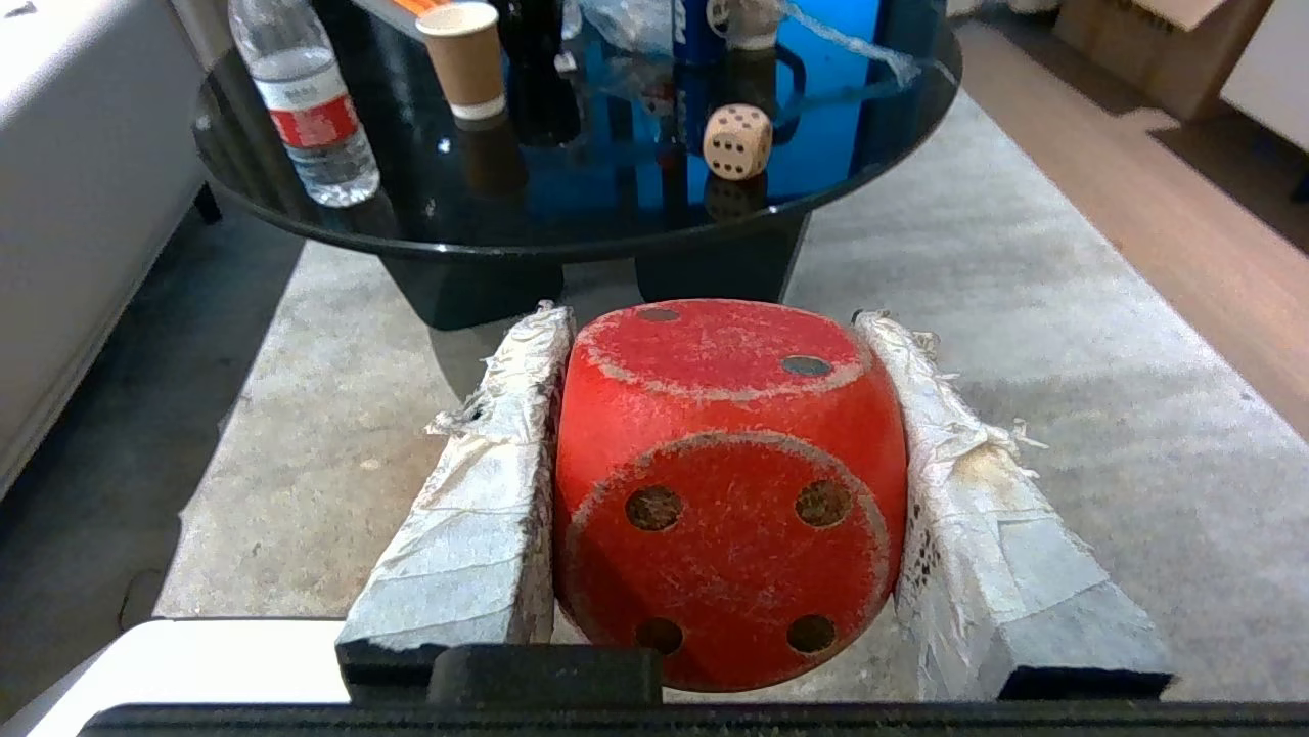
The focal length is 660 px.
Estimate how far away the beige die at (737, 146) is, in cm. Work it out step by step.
Real size ~ 6.6 cm
Edges: (737, 104), (737, 179)
Size in pixels = 179 - 104 = 75 px
Depth = focal length * real size / size in pixels = 660 * 6.6 / 75 = 58.1 cm
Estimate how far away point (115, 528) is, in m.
0.897
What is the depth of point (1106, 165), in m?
1.398
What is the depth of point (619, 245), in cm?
55.2
